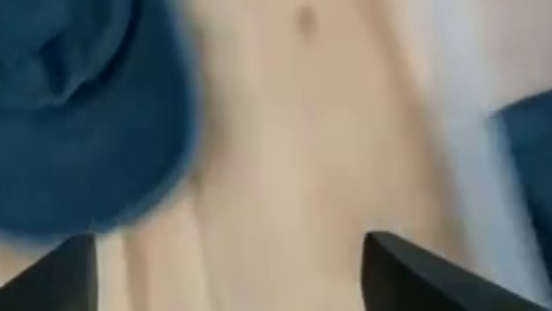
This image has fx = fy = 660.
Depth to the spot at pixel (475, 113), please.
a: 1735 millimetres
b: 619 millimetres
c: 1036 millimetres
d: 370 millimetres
d
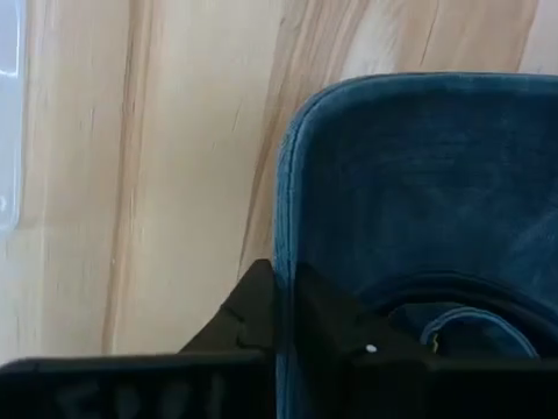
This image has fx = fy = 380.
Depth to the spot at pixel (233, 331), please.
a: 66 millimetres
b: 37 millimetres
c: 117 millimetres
a
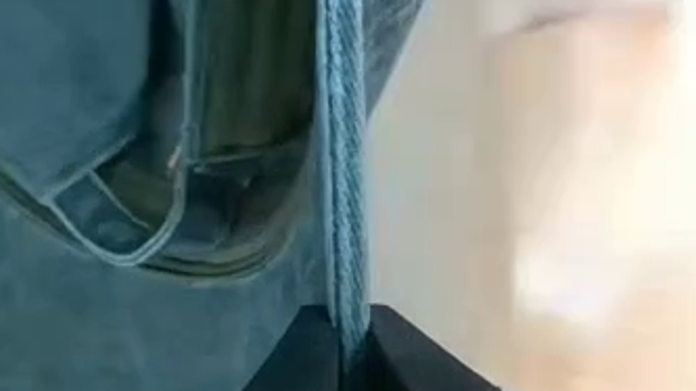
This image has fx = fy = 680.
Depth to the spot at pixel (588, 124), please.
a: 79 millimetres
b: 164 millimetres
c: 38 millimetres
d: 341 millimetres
b
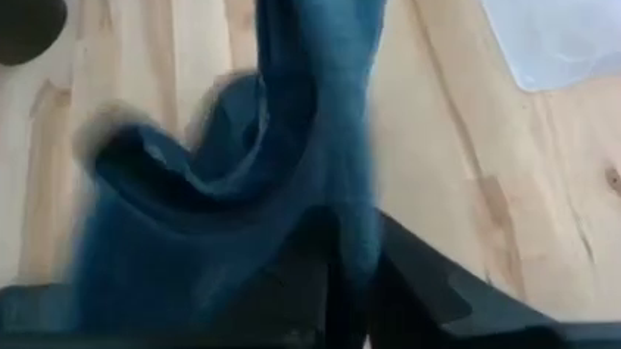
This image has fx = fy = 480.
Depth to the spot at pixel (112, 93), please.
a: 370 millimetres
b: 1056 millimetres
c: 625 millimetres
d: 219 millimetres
a
